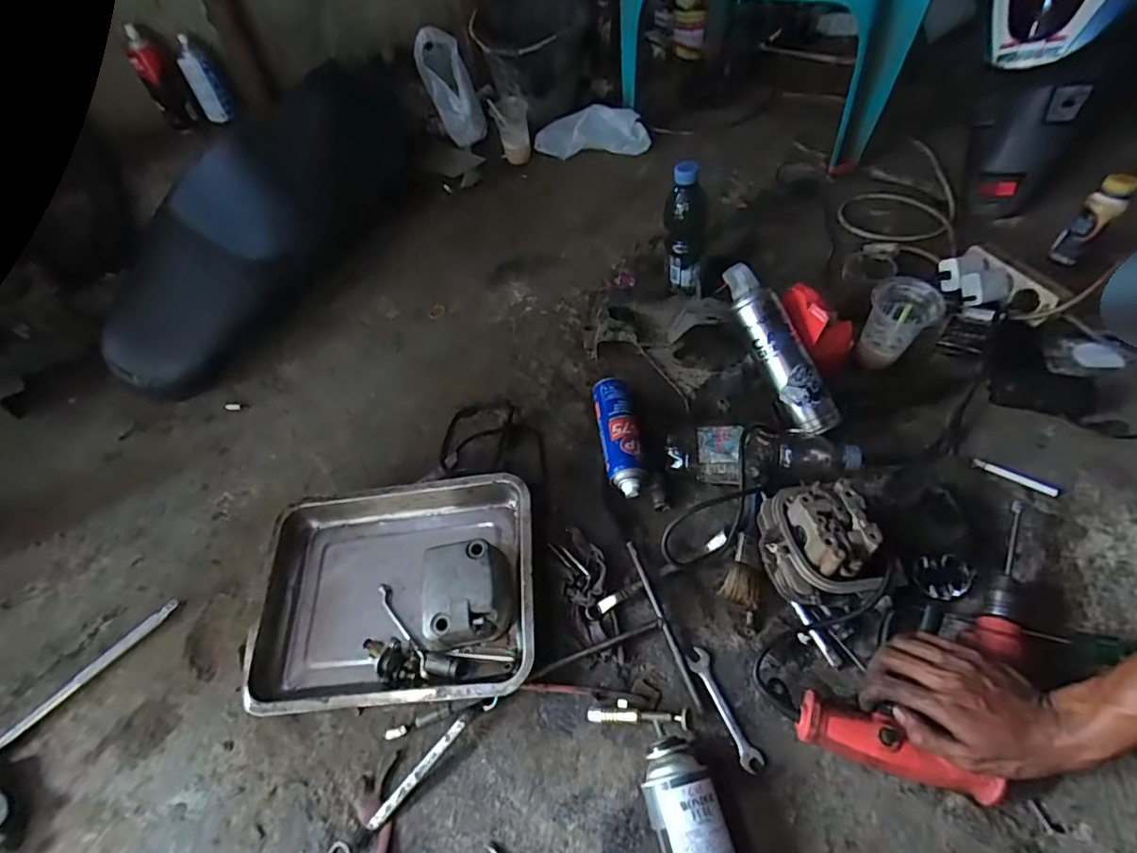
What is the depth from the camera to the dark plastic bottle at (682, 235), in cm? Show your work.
Opposite edges: (684, 160), (684, 293)
Physical span across the view ≈ 20.4 cm
Span in pixels = 293 − 160 = 133 px
Focal length ≈ 530 px
Distance from the camera = focal length × physical span ÷ span in pixels = 530 × 20.4 ÷ 133 = 81.3 cm
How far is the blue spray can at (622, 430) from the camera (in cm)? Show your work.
Opposite edges: (609, 377), (631, 498)
Physical span across the view ≈ 17.2 cm
Span in pixels = √((631 − 609)² + (498 − 377)²) = 123 px
Distance from the camera = focal length × physical span ÷ span in pixels = 530 × 17.2 ÷ 123 = 74.1 cm
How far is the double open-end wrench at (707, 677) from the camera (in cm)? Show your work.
Opposite edges: (692, 647), (758, 772)
Physical span across the view ≈ 15.1 cm
Span in pixels = √((758 − 692)² + (772 − 647)²) = 141 px
Distance from the camera = focal length × physical span ÷ span in pixels = 530 × 15.1 ÷ 141 = 56.8 cm
